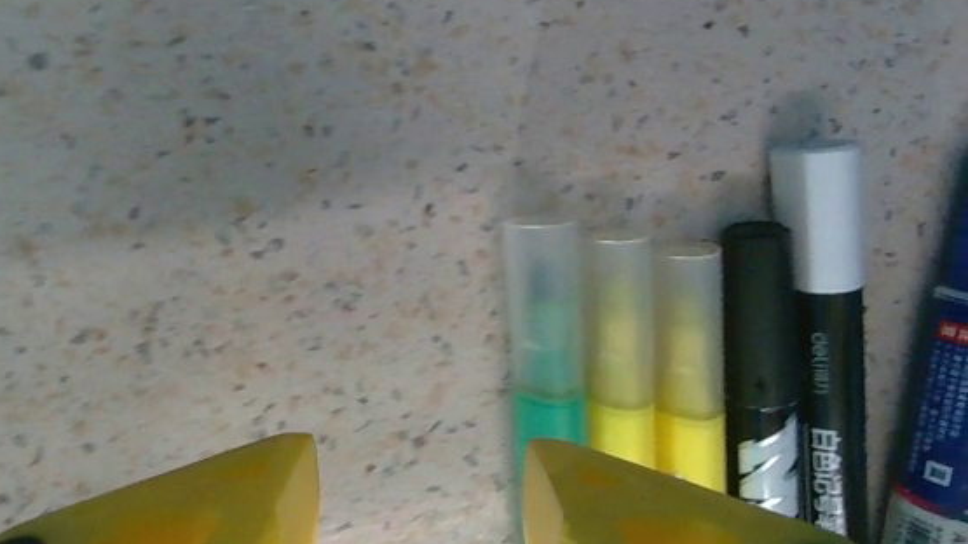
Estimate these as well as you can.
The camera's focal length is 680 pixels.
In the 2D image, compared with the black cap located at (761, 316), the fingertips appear lower.
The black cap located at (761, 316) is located 8.8 cm from the end effector's fingertips.
